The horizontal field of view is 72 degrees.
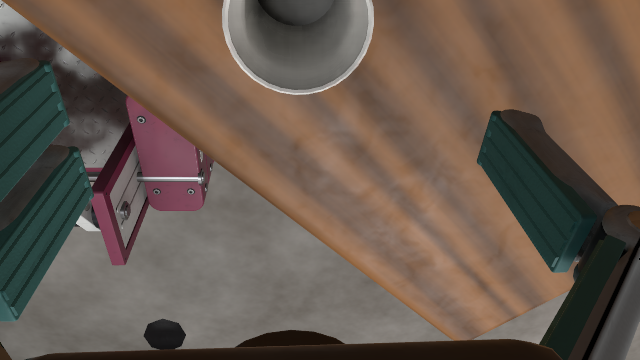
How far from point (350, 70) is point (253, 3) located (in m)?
0.09

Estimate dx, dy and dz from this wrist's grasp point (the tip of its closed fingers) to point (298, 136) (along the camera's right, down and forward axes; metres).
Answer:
(-0.008, -0.023, 0.236)

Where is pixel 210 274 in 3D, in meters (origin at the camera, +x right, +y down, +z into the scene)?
(-0.418, 0.360, 1.688)

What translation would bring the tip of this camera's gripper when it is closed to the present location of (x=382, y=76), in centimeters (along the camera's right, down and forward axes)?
(5.8, -6.6, 20.9)

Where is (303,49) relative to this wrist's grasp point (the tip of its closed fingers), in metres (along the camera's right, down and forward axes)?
(0.000, -0.068, 0.145)

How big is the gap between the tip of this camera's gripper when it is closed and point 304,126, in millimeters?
233

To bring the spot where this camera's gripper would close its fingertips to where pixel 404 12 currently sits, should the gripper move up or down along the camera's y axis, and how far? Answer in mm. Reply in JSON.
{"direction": "up", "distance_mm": 105}

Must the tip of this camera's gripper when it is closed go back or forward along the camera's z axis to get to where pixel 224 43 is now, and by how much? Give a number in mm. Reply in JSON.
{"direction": "forward", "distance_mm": 186}

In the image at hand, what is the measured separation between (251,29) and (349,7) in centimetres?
5.8

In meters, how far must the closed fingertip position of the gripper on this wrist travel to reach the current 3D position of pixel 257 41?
0.14

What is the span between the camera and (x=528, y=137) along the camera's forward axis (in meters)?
0.12

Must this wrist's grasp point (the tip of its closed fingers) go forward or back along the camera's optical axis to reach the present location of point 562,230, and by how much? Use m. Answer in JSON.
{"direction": "back", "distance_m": 0.032}

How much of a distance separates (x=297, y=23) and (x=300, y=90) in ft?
0.30

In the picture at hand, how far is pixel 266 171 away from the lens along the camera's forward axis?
387mm

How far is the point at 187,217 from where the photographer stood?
151.4cm

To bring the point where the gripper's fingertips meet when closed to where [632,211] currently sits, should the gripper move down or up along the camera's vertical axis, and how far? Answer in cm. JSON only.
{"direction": "down", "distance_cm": 2.0}

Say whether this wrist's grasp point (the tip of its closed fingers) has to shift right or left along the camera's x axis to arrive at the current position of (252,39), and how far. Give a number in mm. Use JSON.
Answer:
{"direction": "left", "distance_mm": 28}

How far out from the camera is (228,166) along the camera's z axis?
38.4cm

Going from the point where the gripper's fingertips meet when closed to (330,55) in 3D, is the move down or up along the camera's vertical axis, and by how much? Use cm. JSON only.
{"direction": "up", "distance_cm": 5.8}

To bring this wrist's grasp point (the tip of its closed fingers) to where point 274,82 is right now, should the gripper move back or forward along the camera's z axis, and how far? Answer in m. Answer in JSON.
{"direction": "forward", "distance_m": 0.112}
